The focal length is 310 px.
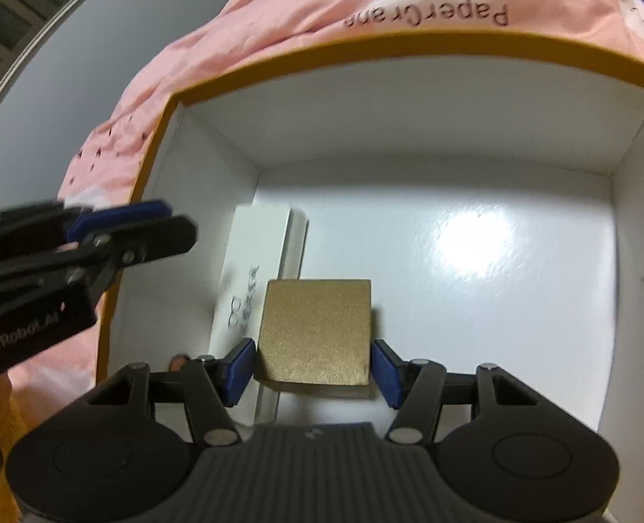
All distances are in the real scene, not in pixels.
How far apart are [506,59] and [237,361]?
0.589 ft

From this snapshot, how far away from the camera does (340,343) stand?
133mm

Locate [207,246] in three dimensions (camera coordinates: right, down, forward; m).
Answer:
(-0.085, -0.011, 0.223)

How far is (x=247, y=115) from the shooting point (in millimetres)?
197

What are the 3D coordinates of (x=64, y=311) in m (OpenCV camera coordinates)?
(-0.080, 0.015, 0.073)

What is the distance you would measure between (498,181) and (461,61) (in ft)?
0.317

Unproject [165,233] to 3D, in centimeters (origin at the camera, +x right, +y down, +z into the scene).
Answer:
(-6.7, -1.2, 12.3)

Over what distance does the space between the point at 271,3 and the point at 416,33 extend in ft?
1.044

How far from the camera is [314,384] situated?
12.8 centimetres

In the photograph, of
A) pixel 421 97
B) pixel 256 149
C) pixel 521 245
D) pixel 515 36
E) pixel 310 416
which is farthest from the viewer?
pixel 256 149

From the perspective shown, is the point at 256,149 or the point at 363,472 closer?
the point at 363,472

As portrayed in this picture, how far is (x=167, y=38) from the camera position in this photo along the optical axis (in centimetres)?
108.2

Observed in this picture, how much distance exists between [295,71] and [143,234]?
11.8 cm

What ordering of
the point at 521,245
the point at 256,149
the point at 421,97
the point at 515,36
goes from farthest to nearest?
the point at 256,149 > the point at 521,245 > the point at 421,97 > the point at 515,36

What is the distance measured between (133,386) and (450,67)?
184mm

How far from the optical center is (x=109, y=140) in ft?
1.330

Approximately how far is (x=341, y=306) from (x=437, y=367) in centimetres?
5.9

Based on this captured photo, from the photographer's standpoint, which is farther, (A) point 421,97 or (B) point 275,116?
(B) point 275,116

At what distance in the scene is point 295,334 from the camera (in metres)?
0.139

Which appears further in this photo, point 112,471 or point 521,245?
point 521,245

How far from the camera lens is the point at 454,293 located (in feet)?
0.609

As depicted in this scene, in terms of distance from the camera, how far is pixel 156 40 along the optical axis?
1040mm

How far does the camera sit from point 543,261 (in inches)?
6.54
